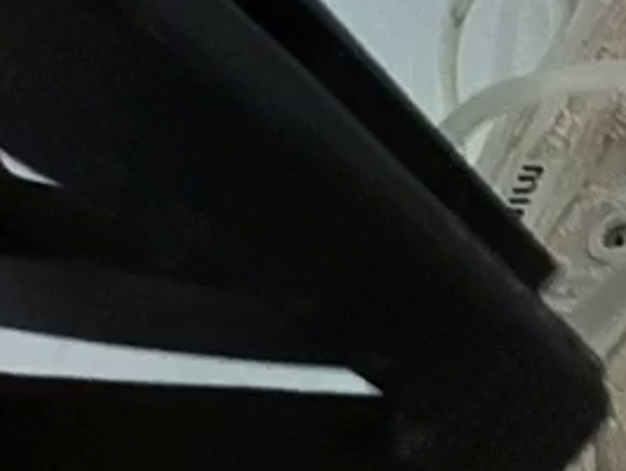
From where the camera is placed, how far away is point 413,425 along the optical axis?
0.049 meters

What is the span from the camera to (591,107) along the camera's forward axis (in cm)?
12.5

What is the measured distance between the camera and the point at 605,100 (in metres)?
0.124

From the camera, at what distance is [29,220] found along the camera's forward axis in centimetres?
8.7

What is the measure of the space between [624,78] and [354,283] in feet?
0.315

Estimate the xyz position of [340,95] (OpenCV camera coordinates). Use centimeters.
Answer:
(0.2, -1.3, 7.5)

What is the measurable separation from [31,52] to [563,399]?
3.8cm

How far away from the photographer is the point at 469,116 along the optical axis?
154mm

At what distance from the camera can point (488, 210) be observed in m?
0.080

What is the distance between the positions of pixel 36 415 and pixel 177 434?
10 millimetres

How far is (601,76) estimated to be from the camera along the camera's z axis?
0.407 feet

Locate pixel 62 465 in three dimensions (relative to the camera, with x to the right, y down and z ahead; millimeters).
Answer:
(-17, 15, 51)

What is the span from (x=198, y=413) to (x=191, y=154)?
0.083ft

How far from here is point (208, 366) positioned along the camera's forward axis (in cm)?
24.0

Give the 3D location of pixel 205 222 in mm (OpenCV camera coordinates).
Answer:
(-5, -1, 38)

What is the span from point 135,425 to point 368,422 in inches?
0.63

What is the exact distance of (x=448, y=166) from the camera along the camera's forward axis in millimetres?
78
